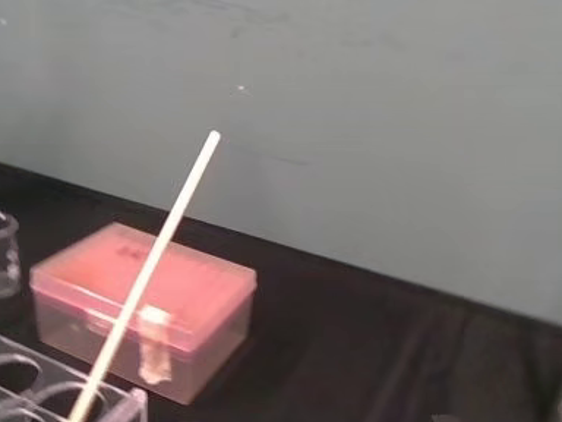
Query: Does point <419, 320> or point <379, 201> sit farther from the camera?
Result: point <379, 201>
Query: Find the distance between point <299, 172> and the camera. Give it in inches. Just the number.
Result: 31.6
Query: Camera-to-point <167, 147> range in inches? Just the number.
Result: 34.1
Query: Tell which is farther away: point <0, 182> or point <122, 367>.
Result: point <0, 182>
Query: What's the spatial distance between point <122, 367> and point <419, 320> in inches? Just the number.
Result: 9.0
Query: In this picture, how far from the camera is point <523, 78> in inches? Just the number.
Result: 25.9
Query: Between point <167, 147> and point <379, 201>, what's the distance in inches? Just the number.
Result: 12.8
